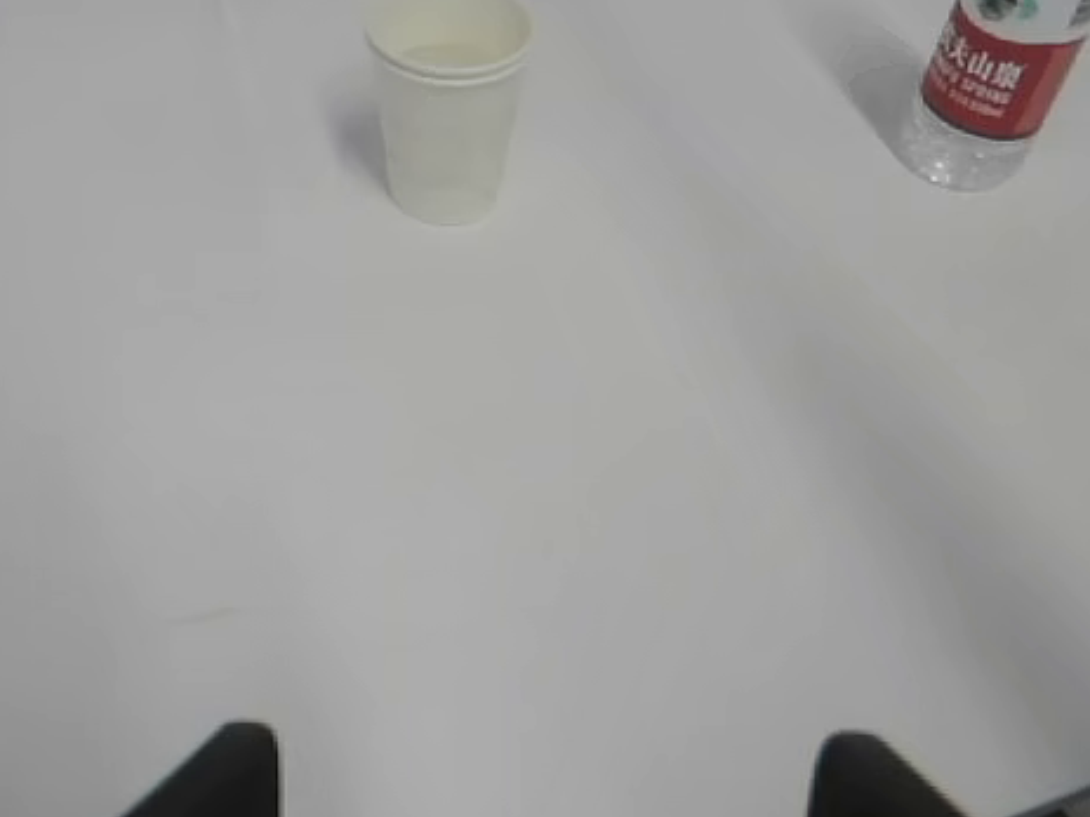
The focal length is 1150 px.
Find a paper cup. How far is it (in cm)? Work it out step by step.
Position in the image: (448, 38)
Opposite edges: (377, 87), (513, 113)
Size in pixels = √((513 − 377)² + (113 − 87)²) = 138 px
Physical size ≈ 5.8 cm
Distance from the camera = focal length × physical size / size in pixels = 1150 × 5.8 / 138 = 48.3 cm
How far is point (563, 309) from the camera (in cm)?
50.2
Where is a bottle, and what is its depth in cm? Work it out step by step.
Position in the image: (1022, 8)
Opposite edges: (947, 25), (1063, 83)
Size in pixels = √((1063 − 947)² + (83 − 25)²) = 130 px
Physical size ≈ 5.8 cm
Distance from the camera = focal length × physical size / size in pixels = 1150 × 5.8 / 130 = 51.3 cm
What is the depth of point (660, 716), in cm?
38.1
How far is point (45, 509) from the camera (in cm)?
41.3
